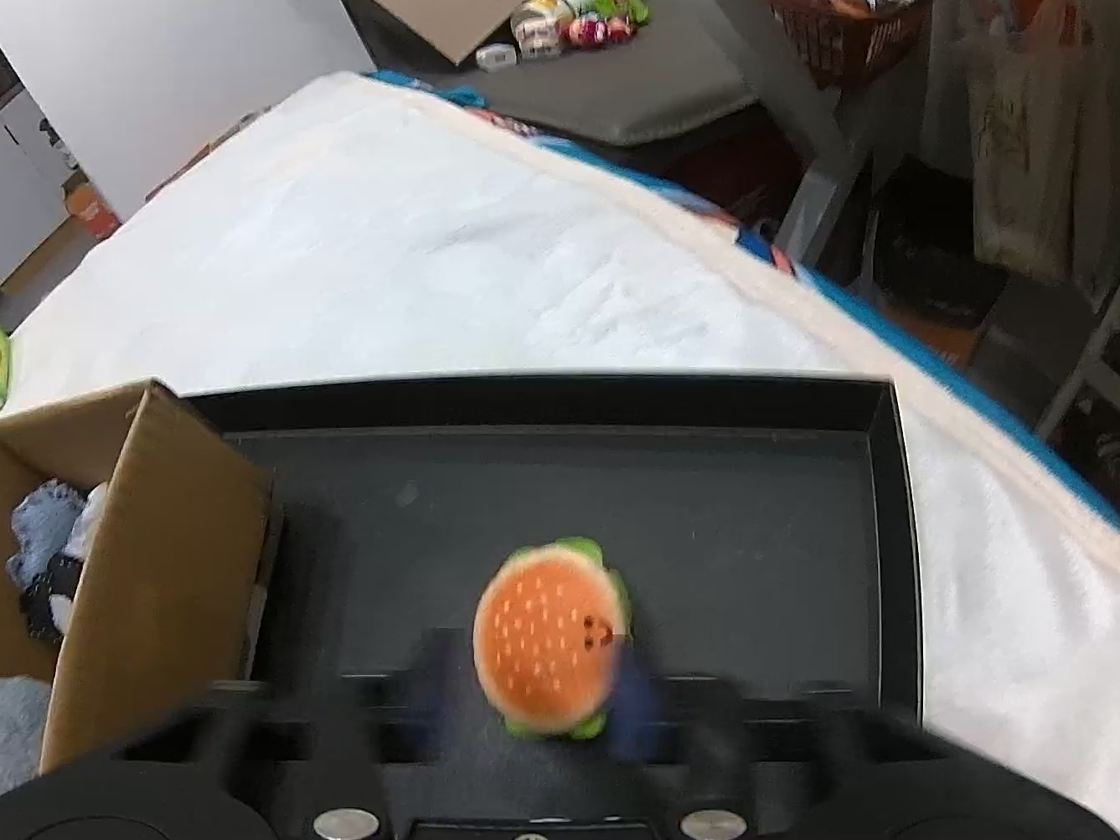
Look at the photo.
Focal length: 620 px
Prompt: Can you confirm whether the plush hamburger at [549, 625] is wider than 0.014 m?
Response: yes

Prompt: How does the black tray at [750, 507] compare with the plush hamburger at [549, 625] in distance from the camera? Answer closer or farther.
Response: farther

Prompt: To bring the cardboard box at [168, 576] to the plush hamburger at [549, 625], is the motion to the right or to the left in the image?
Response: right

